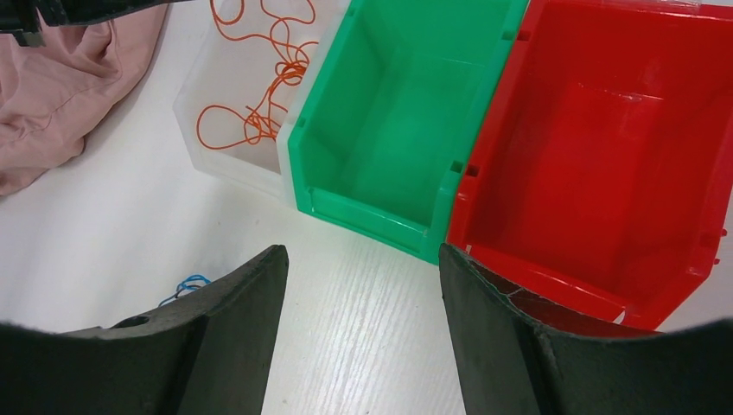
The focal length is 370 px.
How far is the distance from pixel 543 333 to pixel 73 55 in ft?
1.82

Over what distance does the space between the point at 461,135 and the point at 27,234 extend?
52.1cm

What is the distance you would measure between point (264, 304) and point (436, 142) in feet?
0.75

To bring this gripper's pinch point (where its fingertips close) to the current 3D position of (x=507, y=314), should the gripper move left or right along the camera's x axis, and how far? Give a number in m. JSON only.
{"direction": "right", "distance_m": 0.032}

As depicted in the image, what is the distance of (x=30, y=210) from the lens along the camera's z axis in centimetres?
45.4

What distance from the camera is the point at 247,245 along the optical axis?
1.128 ft

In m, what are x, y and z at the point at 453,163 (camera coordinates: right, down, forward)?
(0.052, -0.027, 0.220)

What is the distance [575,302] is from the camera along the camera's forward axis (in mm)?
215

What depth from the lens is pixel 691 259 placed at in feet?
0.57

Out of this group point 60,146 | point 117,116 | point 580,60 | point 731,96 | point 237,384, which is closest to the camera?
point 237,384

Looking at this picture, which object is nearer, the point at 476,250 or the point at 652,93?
the point at 476,250

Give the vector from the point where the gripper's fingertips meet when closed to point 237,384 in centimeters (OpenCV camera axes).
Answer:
(-3.0, 2.7, -5.7)

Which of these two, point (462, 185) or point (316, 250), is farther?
point (316, 250)

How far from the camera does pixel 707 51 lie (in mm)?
207

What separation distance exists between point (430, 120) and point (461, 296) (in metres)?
0.22

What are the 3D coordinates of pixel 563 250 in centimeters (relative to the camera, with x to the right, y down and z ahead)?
(13.8, 2.9, 25.9)

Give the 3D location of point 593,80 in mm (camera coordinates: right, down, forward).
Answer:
(166, -93, 268)

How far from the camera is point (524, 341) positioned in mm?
69

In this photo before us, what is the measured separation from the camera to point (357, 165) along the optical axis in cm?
32.1

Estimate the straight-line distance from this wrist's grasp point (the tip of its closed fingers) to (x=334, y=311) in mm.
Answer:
169

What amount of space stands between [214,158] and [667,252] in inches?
12.79

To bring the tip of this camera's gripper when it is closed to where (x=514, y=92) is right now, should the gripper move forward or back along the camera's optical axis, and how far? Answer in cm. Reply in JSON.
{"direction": "forward", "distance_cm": 7.3}

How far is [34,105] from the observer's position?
405 mm

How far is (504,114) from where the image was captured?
218 millimetres

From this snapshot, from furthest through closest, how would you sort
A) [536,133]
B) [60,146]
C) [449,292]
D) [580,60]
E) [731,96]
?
[60,146] > [536,133] > [580,60] > [731,96] > [449,292]

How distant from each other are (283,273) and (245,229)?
0.721 feet

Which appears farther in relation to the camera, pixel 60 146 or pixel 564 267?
pixel 60 146
